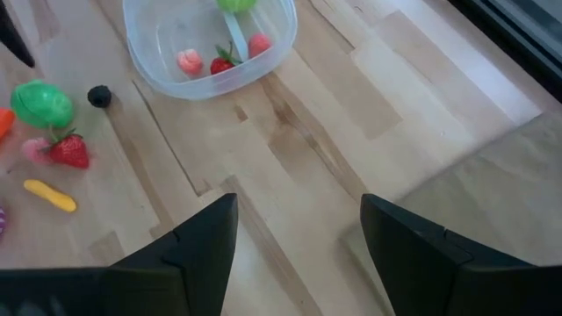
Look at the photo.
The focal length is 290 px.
Operator: From this vantage point, how far off is the spot at pixel (120, 61)?
Robot: 13.5 inches.
Operator: For this image, determine the depth of the spot at pixel (122, 93).
Robot: 13.0 inches.
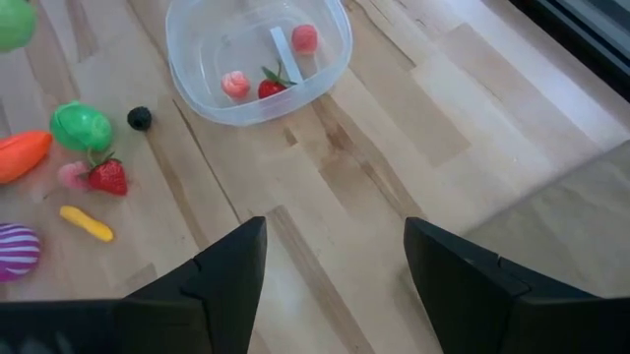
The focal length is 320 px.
Operator: From this vantage point, how far off is the spot at pixel (204, 215)?
Robot: 12.0 inches.
Operator: For this image, determine the depth of the spot at pixel (90, 289).
Robot: 11.6 inches.
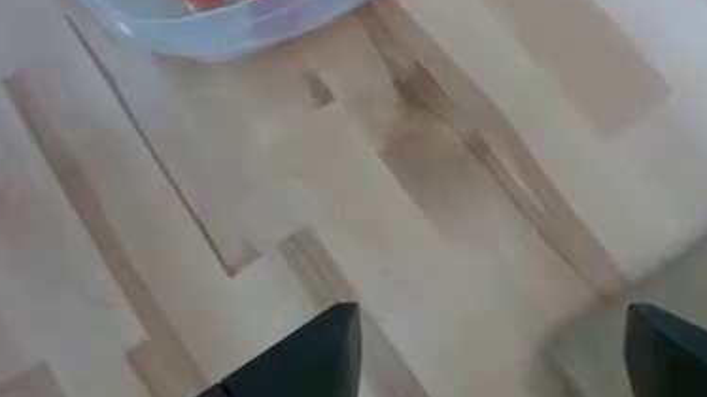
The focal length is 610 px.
Operator: From this vantage point, how far off is the spot at pixel (293, 252)?
Robot: 11.4 inches.
Operator: For this image, determine the depth of the spot at pixel (558, 46).
Robot: 11.6 inches.
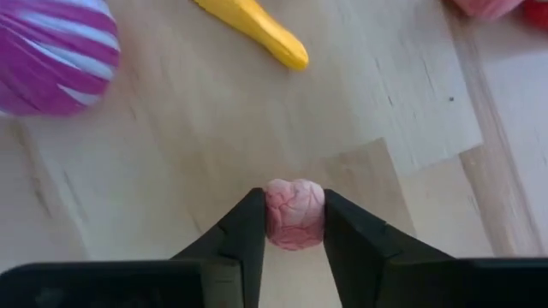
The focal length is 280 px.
Operator: From this vantage point, how far off is the spot at pixel (16, 103)?
Robot: 3.3 inches.
Operator: For this image, determine the depth of the spot at pixel (74, 116).
Robot: 4.5 inches.
